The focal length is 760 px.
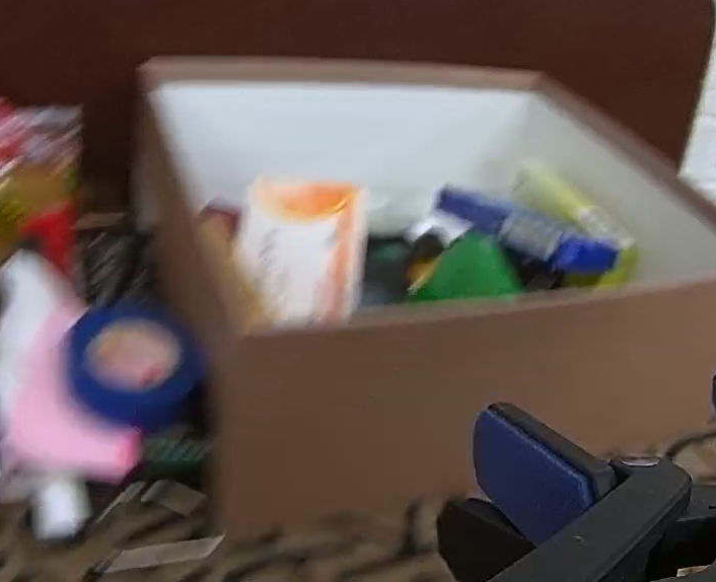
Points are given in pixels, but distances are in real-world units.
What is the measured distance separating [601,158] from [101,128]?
0.34 metres

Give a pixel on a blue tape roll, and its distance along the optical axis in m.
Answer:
[134,362], 0.298 m

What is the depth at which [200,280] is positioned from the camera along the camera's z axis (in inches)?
11.94

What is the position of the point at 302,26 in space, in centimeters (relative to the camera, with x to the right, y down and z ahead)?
(-3.4, -17.5, 48.3)

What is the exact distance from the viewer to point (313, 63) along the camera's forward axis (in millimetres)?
488

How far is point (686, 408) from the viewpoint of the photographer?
1.335 feet

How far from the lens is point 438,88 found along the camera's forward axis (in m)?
0.54

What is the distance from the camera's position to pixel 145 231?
0.41 meters

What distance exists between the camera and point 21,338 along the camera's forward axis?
0.31m

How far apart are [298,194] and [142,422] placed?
18.1cm

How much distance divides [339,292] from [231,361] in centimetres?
14.0

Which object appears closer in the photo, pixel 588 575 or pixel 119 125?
pixel 588 575

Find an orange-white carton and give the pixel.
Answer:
(301, 249)

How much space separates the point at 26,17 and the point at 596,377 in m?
0.38

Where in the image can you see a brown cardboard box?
(460, 414)

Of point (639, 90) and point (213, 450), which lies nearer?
point (213, 450)

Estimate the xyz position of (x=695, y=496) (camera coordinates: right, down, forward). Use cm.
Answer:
(4.8, 2.9, 9.7)

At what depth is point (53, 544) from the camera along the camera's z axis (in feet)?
0.93

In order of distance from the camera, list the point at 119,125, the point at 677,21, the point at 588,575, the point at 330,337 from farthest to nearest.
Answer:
the point at 677,21
the point at 119,125
the point at 330,337
the point at 588,575

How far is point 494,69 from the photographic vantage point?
556mm
